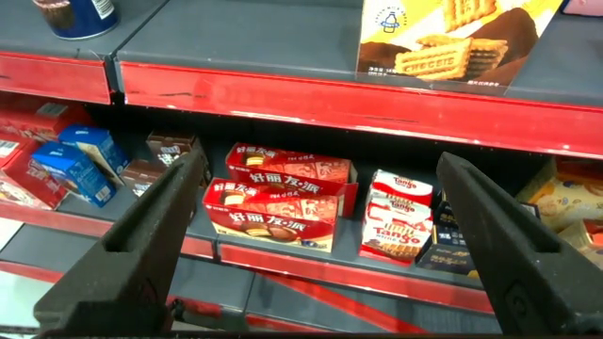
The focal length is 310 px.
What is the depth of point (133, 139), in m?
0.763
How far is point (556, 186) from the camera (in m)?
0.506
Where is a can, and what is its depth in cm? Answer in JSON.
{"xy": [80, 19], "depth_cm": 31.2}
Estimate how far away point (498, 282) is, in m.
0.086
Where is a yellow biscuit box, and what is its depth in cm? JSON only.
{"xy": [457, 40], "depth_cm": 21.5}
